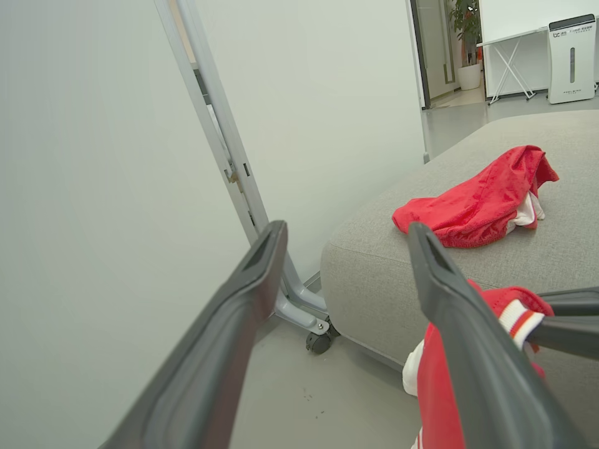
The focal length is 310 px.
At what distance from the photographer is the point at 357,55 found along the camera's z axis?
3.384 feet

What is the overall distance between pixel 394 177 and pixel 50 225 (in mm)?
1102

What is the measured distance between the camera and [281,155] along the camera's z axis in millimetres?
884

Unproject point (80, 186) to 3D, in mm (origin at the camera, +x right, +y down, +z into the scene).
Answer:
(-406, -72, 608)

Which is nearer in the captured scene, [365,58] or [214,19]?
[214,19]

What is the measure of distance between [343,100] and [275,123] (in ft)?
0.99

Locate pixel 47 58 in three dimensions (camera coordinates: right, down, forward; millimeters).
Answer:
(-437, -289, 553)

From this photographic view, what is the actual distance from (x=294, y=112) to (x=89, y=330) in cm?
71.2

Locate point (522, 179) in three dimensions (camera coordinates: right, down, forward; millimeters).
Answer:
(321, -65, 401)

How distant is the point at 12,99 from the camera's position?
53.3 cm

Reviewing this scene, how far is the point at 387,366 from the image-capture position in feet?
2.30

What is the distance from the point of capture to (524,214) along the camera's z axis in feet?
1.33

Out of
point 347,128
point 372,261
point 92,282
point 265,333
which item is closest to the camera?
point 372,261

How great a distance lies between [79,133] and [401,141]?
1.09 meters

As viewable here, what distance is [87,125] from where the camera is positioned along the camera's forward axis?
1.976 feet

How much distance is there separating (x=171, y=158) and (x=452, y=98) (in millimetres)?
4562

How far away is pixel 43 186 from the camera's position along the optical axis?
57.5 cm

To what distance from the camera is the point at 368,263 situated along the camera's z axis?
1.817 ft

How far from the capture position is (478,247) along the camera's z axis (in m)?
0.43

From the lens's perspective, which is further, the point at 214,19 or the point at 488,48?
the point at 488,48

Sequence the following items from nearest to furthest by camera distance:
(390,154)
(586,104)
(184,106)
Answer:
(184,106) < (390,154) < (586,104)

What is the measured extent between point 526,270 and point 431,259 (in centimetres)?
39.0

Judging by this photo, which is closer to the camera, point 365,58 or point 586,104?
point 365,58
